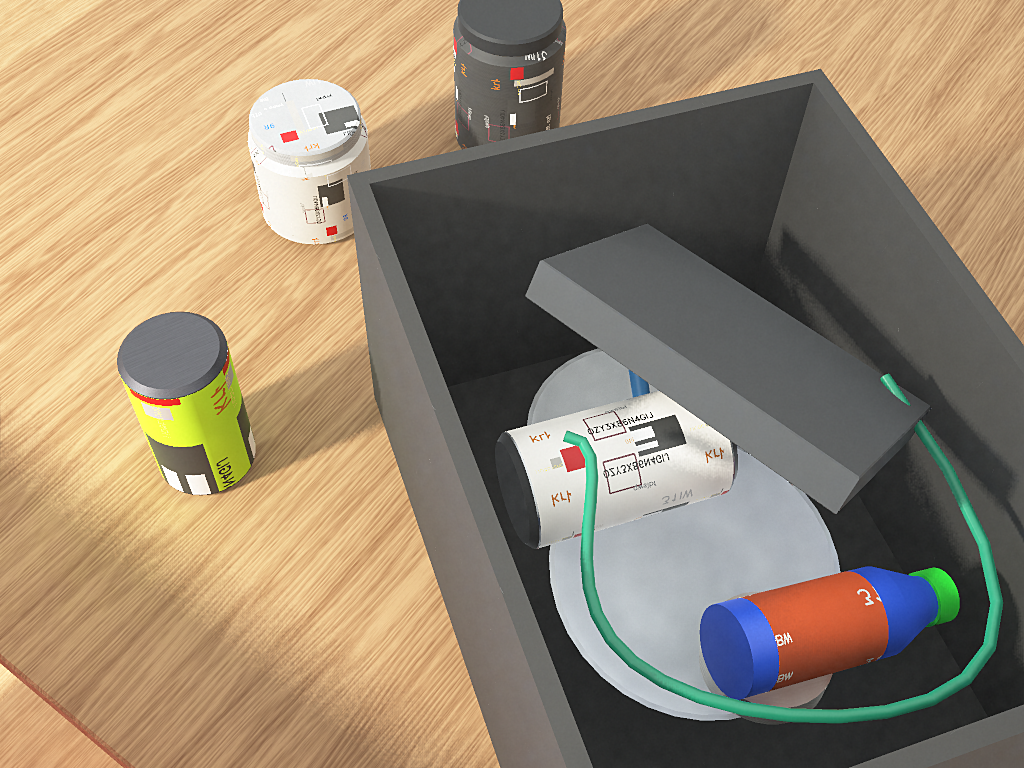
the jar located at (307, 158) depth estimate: 86 cm
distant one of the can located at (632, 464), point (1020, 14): point (1020, 14)
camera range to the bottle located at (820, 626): 60 cm
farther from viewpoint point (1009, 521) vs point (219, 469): point (219, 469)
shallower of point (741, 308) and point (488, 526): point (488, 526)
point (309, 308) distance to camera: 90 cm
